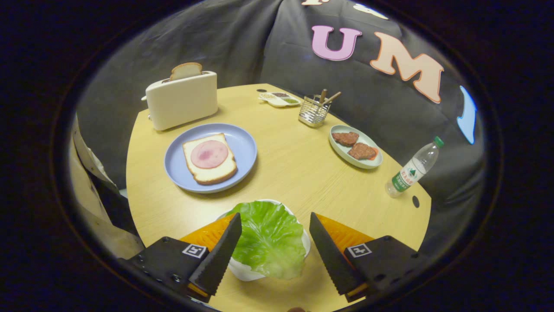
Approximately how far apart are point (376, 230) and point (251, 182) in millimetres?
317

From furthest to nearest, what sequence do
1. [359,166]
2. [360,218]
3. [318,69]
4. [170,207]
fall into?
[318,69] > [359,166] > [360,218] > [170,207]

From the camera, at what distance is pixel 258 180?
0.956 ft

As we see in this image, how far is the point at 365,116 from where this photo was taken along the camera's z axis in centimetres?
56.3

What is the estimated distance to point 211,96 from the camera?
0.35 meters

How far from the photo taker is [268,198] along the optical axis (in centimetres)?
26.4

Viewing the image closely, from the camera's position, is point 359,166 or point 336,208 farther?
point 359,166

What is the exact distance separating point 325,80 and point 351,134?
1.378ft

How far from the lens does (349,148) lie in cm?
41.9

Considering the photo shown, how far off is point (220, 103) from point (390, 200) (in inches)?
28.54

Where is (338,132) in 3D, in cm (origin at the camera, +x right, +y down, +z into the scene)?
(20.2, -11.8, 46.4)

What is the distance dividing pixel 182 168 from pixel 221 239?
235 mm

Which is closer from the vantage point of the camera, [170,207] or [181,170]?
[170,207]

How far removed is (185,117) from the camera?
337mm

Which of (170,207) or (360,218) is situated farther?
(360,218)

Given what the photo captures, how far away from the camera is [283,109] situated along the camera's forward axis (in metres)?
0.54

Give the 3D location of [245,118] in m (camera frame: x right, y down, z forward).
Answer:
(-0.120, -0.165, 0.452)

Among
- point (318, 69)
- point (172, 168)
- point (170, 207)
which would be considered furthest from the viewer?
point (318, 69)

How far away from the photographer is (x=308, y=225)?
0.24 m

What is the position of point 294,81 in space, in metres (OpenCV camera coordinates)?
(0.082, -0.559, 0.733)

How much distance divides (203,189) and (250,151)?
144mm

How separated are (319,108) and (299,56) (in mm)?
552

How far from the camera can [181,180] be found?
225 mm
